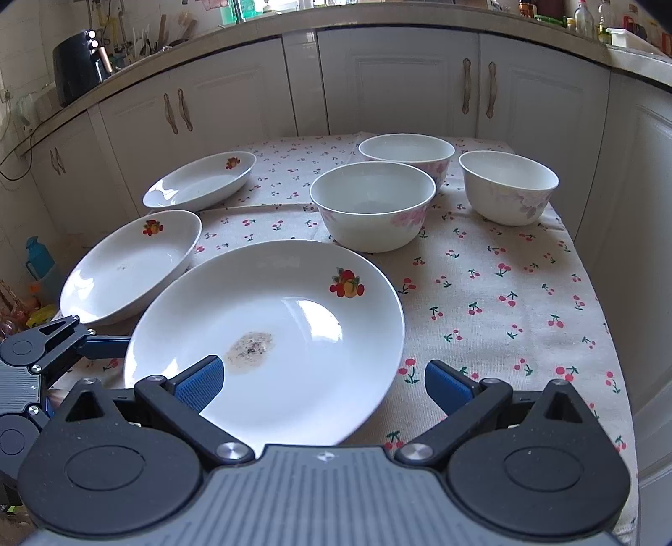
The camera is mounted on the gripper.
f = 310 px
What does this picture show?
A robot gripper faces three white plates with fruit designs and three white bowls on a cherry-print cloth, with white kitchen cabinets behind them.
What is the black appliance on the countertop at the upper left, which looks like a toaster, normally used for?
Toasting bread
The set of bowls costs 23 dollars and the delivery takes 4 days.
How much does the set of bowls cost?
The set of bowls costs 23 dollars.
Going by depth from the camera, is pixel 435,90 the nearer one relative to the smaller shallow dish located at 201,180? Reply YES or NO.
NO.
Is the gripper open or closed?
The gripper is open.
